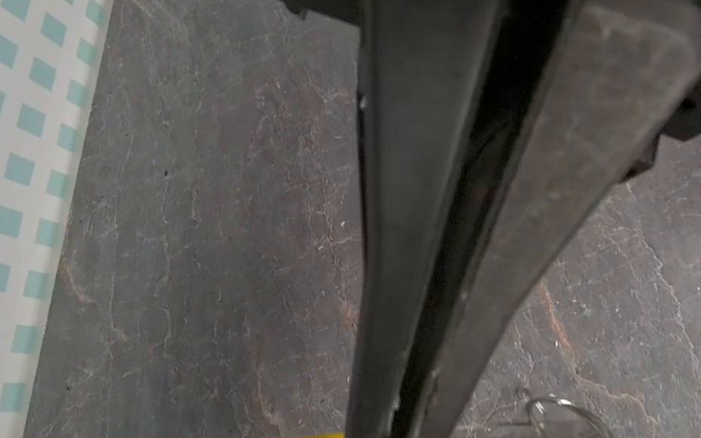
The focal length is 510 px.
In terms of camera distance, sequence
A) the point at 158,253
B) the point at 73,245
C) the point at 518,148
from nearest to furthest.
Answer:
the point at 518,148, the point at 158,253, the point at 73,245

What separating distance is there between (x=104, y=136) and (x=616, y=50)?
26.55 inches

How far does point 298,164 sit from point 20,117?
0.364 metres

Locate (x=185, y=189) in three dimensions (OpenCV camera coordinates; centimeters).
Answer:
(-17.9, -3.0, 57.3)

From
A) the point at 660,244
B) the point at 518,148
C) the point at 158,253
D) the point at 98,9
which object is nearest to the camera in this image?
the point at 518,148

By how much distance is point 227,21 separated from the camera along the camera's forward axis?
62.2 centimetres

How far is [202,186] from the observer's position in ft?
1.854

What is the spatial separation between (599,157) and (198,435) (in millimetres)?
489

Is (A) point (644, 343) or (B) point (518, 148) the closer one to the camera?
(B) point (518, 148)

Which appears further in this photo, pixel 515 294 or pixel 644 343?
pixel 644 343

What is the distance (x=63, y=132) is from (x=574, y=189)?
740 millimetres

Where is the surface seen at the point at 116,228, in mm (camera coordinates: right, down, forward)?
(-263, 10, 597)

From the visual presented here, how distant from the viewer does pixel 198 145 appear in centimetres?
58.3

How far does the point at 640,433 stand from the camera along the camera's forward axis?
0.343 metres

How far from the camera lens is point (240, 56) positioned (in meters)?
0.597

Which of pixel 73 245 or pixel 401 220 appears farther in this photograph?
pixel 73 245

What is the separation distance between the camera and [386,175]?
0.244ft

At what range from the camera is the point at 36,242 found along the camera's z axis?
25.28 inches

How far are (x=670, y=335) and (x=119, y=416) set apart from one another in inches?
19.83

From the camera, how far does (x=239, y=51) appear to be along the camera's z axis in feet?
1.968

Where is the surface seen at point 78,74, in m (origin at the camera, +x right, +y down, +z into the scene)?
(-0.361, -0.181, 0.712)

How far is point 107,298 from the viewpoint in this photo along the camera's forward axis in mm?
573

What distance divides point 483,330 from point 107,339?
56.2 cm
